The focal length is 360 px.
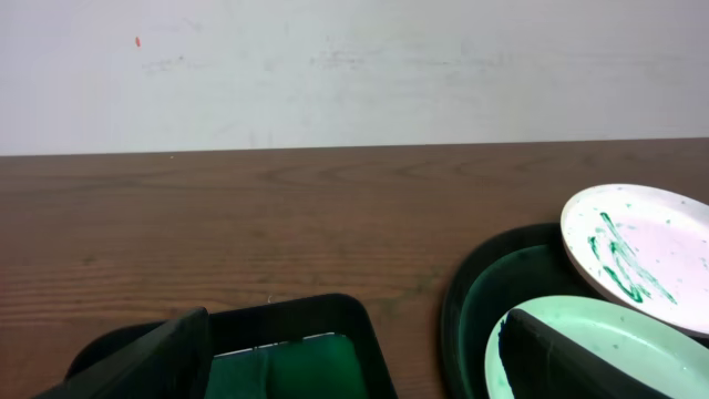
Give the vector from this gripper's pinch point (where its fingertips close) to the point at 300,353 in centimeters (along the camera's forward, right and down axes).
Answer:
(17.8, -4.2, 8.2)

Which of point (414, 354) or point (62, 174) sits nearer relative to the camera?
point (414, 354)

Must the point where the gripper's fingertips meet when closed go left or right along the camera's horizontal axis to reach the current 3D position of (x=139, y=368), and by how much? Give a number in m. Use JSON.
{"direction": "left", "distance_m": 0.039}

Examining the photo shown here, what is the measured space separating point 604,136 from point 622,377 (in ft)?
2.519

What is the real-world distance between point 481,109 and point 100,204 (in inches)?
23.01

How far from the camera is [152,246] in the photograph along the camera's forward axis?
1.265ft

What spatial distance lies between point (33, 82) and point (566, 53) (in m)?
0.812

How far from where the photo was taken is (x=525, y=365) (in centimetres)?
8.3

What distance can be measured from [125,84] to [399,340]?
0.522 meters

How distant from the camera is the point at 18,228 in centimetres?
40.4

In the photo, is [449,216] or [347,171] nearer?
[449,216]

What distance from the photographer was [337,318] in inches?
11.24

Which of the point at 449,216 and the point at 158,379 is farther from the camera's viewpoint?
the point at 449,216

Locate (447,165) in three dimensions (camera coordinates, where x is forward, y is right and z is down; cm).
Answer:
(57.1, 14.3, -5.5)

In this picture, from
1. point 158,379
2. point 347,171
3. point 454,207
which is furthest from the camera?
point 347,171

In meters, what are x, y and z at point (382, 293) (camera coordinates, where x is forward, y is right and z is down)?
(0.337, 0.024, 0.087)

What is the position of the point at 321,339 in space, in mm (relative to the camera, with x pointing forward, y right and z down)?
(284, -28, 110)

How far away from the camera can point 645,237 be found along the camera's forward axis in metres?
0.373

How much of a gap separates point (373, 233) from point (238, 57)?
1.083 feet

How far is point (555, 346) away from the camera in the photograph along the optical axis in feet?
0.237

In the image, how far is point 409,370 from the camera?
0.270 m

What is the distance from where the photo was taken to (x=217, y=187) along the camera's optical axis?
49.2cm

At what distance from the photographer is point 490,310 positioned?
31.7 centimetres

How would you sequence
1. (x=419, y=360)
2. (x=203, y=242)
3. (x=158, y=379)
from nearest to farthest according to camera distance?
(x=158, y=379)
(x=419, y=360)
(x=203, y=242)

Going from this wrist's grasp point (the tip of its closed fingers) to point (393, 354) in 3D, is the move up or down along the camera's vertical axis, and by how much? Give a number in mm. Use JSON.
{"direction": "down", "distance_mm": 88}

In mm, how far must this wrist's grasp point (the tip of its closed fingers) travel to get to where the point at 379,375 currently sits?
168

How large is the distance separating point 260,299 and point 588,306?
0.932ft
